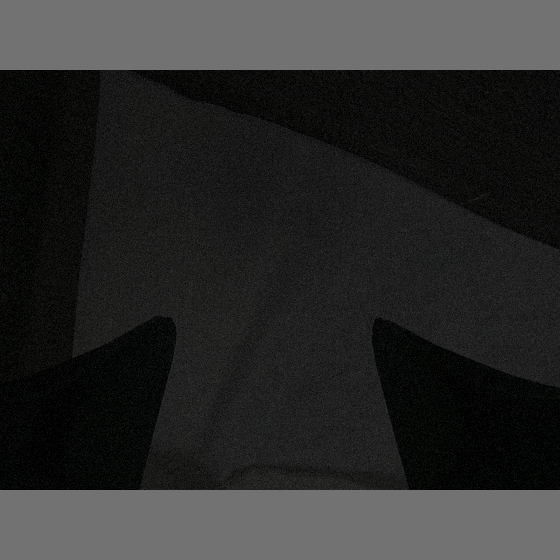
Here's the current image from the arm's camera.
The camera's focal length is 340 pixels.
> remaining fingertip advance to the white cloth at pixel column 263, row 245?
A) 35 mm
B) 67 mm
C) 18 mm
B
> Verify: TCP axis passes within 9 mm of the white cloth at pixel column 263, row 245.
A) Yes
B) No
B
